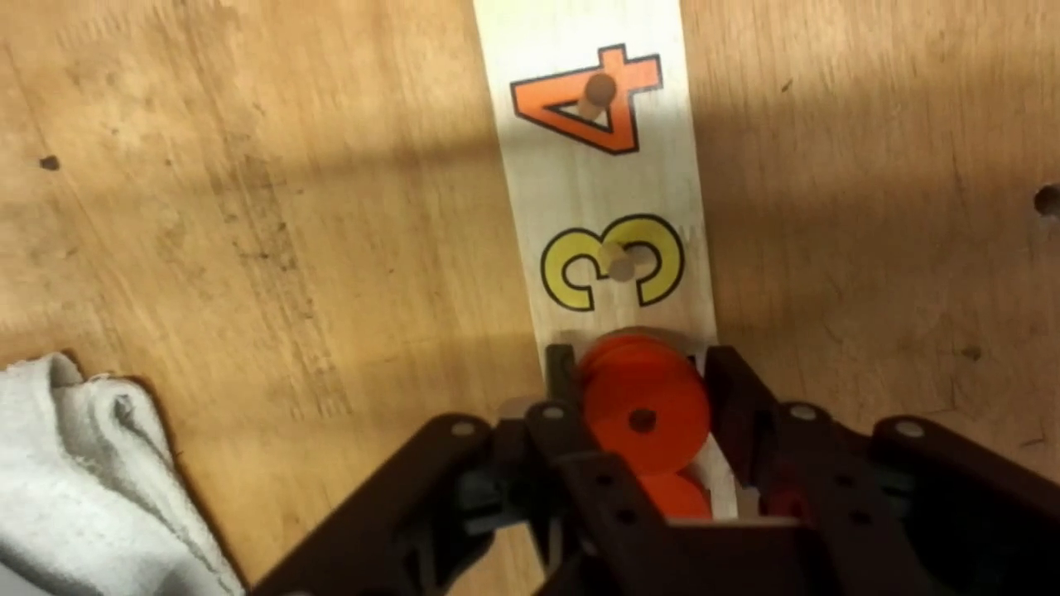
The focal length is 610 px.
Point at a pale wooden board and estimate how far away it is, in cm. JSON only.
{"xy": [580, 187], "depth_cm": 18.2}
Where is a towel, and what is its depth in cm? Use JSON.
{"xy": [104, 532], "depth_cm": 21.1}
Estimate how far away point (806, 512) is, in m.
0.093
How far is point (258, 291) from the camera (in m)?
0.198
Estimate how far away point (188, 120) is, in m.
0.186
